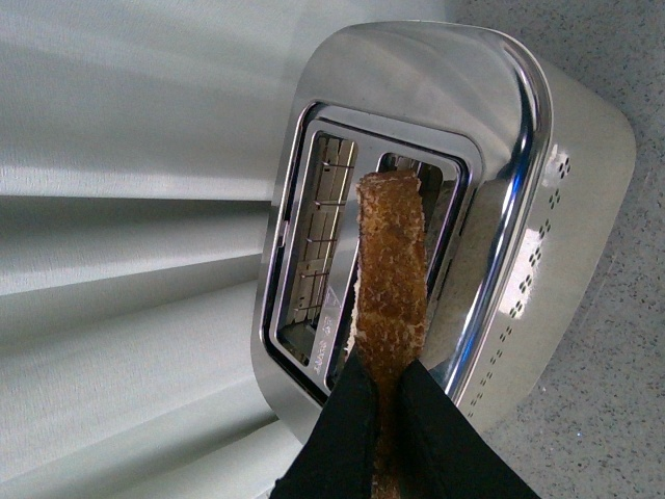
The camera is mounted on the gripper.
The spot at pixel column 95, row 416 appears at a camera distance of 28.7cm.
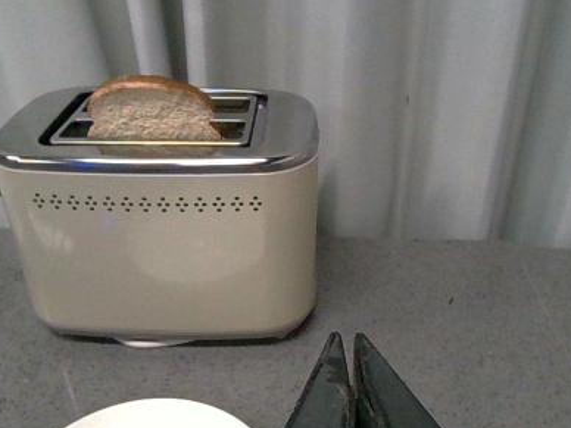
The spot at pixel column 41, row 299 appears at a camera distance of 48.7cm.
